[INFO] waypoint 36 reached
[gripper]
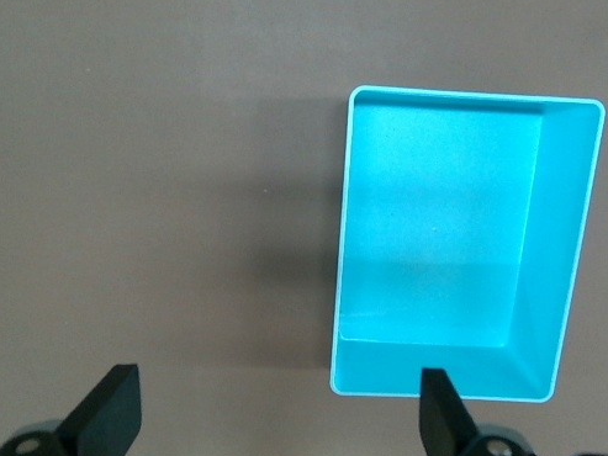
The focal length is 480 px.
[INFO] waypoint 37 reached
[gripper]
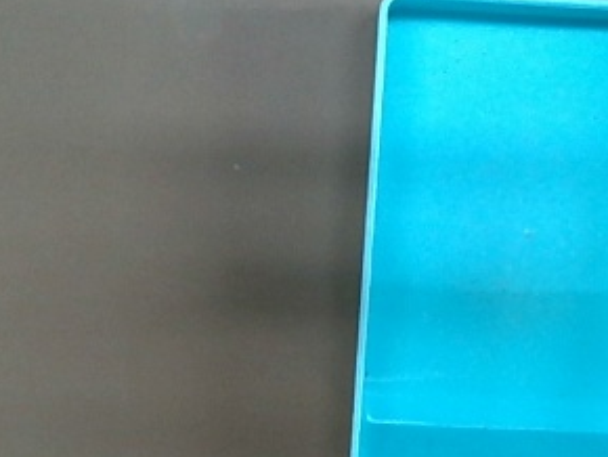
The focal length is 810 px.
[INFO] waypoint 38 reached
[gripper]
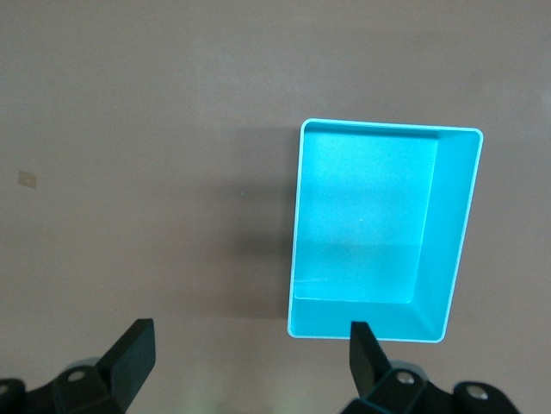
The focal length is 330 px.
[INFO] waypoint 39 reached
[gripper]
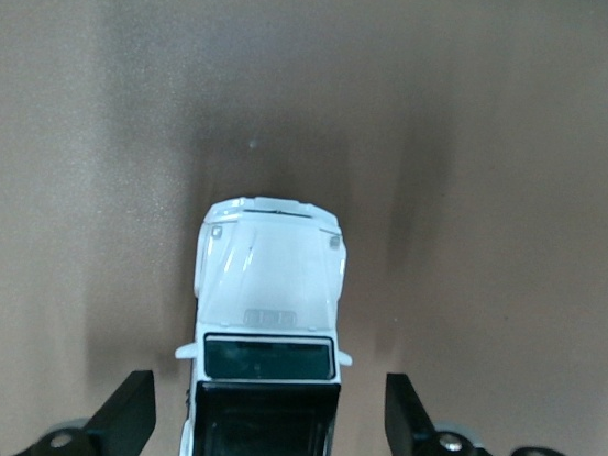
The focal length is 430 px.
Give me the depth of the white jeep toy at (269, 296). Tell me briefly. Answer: About 138 millimetres from the camera.
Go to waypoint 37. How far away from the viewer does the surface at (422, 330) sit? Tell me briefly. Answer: The camera is 581 millimetres from the surface at (422, 330).
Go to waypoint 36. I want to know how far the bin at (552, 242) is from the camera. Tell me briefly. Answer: It's about 506 millimetres away.
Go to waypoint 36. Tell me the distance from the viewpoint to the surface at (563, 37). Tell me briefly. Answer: That's 507 millimetres.
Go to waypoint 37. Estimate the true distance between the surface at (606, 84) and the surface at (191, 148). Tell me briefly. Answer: Close to 281 millimetres.
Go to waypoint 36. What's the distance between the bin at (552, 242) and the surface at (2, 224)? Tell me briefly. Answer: It's about 632 millimetres.
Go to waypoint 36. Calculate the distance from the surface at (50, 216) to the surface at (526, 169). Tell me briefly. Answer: Around 562 millimetres.
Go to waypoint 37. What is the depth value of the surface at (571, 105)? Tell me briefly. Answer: Its depth is about 535 millimetres.
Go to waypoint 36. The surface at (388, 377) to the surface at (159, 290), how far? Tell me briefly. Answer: My estimate is 291 millimetres.
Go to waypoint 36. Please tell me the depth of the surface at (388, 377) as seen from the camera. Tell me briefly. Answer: Around 536 millimetres.
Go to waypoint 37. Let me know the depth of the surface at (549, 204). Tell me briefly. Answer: 554 millimetres.
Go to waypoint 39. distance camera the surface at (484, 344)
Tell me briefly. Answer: Approximately 191 millimetres.
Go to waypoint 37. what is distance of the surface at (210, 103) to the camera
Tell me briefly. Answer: 540 millimetres from the camera.
